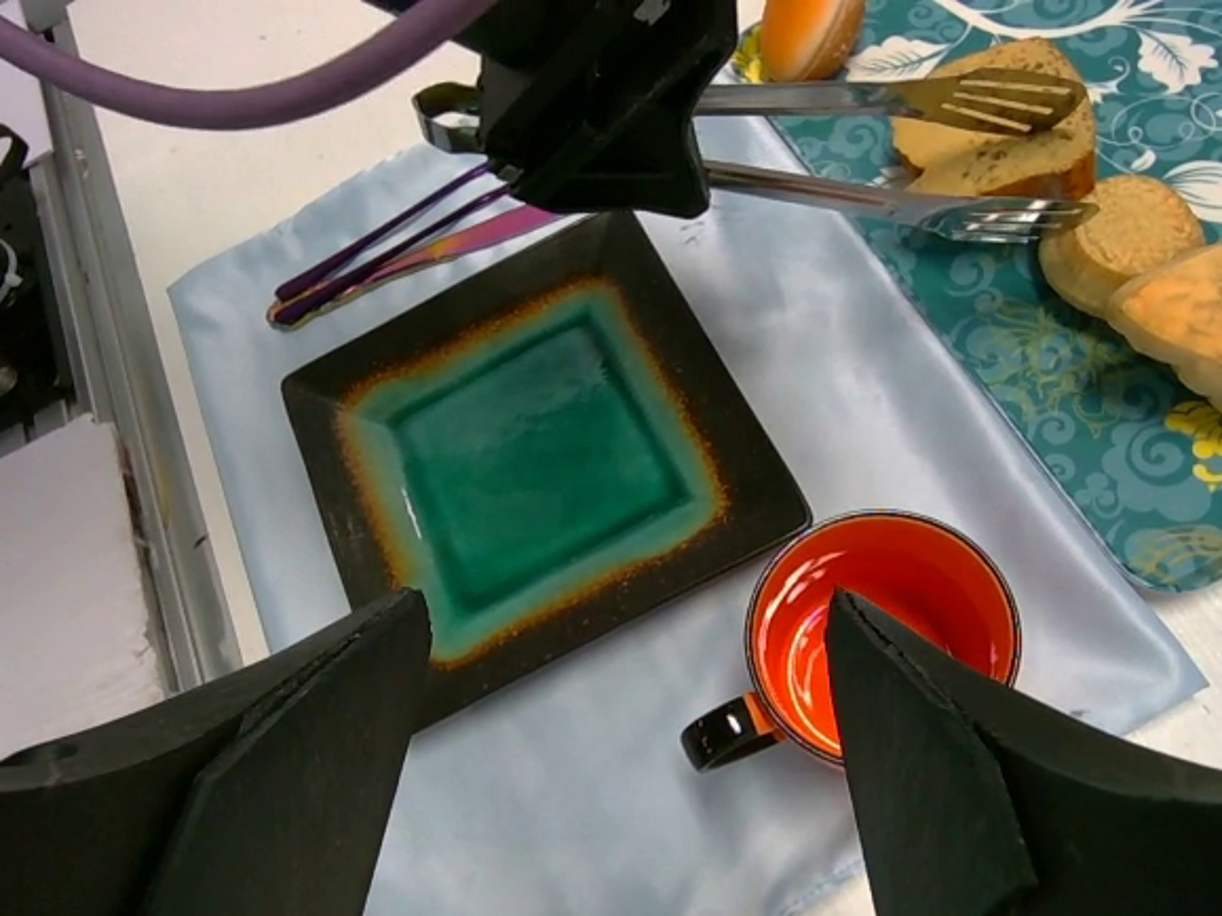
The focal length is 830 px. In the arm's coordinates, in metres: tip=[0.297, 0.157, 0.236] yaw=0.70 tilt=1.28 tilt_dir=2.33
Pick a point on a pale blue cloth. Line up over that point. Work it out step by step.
Pale blue cloth: pixel (564, 874)
Where the gripper would land: (720, 727)
Offset right in the image ≈ -0.075 m
Offset up in the image ≈ -0.050 m
Image right, in the arm's axes = (cos(yaw), sin(yaw)) = (cos(0.70), sin(0.70)) = (0.765, 0.644)
Image up, in the arm's axes = (-sin(yaw), cos(yaw)) = (-0.644, 0.765)
Move = offset right * image right + offset up * image up = -0.075 * (0.765, 0.644) + (-0.050) * (-0.644, 0.765) = (-0.025, -0.087) m
New position = tip + move = (0.297, 0.157) + (-0.025, -0.087) = (0.272, 0.070) m
Distance to move = sqrt((-0.025)^2 + (-0.087)^2) = 0.091 m
Lined up already (within 0.02 m)? 0.091 >= 0.02, so no
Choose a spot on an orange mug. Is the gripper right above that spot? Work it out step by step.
Orange mug: pixel (910, 564)
Where the gripper would land: (720, 727)
Offset right in the image ≈ 0.070 m
Offset up in the image ≈ 0.058 m
Image right, in the arm's axes = (cos(yaw), sin(yaw)) = (cos(0.70), sin(0.70)) = (0.765, 0.644)
Image up, in the arm's axes = (-sin(yaw), cos(yaw)) = (-0.644, 0.765)
Move = offset right * image right + offset up * image up = 0.070 * (0.765, 0.644) + 0.058 * (-0.644, 0.765) = (0.016, 0.089) m
New position = tip + move = (0.297, 0.157) + (0.016, 0.089) = (0.313, 0.246) m
Distance to move = sqrt(0.016^2 + 0.089^2) = 0.090 m
Lined up (within 0.02 m)? 0.090 >= 0.02, so no
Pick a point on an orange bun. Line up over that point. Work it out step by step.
Orange bun: pixel (809, 36)
Where the gripper would land: (720, 727)
Offset right in the image ≈ 0.051 m
Offset up in the image ≈ 0.351 m
Image right, in the arm's axes = (cos(yaw), sin(yaw)) = (cos(0.70), sin(0.70)) = (0.765, 0.644)
Image up, in the arm's axes = (-sin(yaw), cos(yaw)) = (-0.644, 0.765)
Move = offset right * image right + offset up * image up = 0.051 * (0.765, 0.644) + 0.351 * (-0.644, 0.765) = (-0.187, 0.301) m
New position = tip + move = (0.297, 0.157) + (-0.187, 0.301) = (0.110, 0.458) m
Distance to move = sqrt((-0.187)^2 + 0.301^2) = 0.354 m
Lined up already (within 0.02 m)? 0.354 >= 0.02, so no
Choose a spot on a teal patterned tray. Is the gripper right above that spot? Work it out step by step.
Teal patterned tray: pixel (1212, 93)
Where the gripper would land: (720, 727)
Offset right in the image ≈ 0.246 m
Offset up in the image ≈ 0.311 m
Image right, in the arm's axes = (cos(yaw), sin(yaw)) = (cos(0.70), sin(0.70)) = (0.765, 0.644)
Image up, in the arm's axes = (-sin(yaw), cos(yaw)) = (-0.644, 0.765)
Move = offset right * image right + offset up * image up = 0.246 * (0.765, 0.644) + 0.311 * (-0.644, 0.765) = (-0.012, 0.396) m
New position = tip + move = (0.297, 0.157) + (-0.012, 0.396) = (0.285, 0.553) m
Distance to move = sqrt((-0.012)^2 + 0.396^2) = 0.396 m
Lined up (within 0.02 m)? 0.396 >= 0.02, so no
